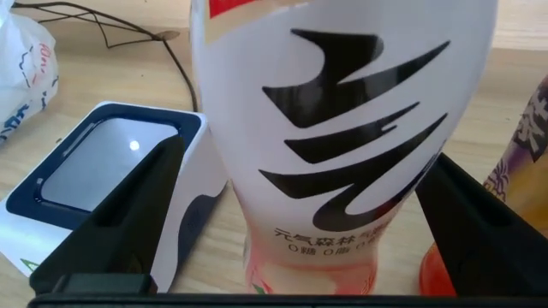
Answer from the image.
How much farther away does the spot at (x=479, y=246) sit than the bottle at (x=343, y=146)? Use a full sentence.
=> Behind the bottle at (x=343, y=146), at a greater camera distance, sits the spot at (x=479, y=246), by 2.2cm.
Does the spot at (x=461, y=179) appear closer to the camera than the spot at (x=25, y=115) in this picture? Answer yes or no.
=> yes
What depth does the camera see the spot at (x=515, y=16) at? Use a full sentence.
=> From the lens, the spot at (x=515, y=16) is about 33.9cm away.
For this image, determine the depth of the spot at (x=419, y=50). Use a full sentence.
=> The estimated depth of the spot at (x=419, y=50) from the camera is 4.5cm.
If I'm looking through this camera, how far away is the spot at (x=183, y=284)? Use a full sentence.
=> As far as I can tell, the spot at (x=183, y=284) is 17.2cm from the camera.
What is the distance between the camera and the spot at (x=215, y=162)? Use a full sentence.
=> The scene depth at the spot at (x=215, y=162) is 19.4cm.
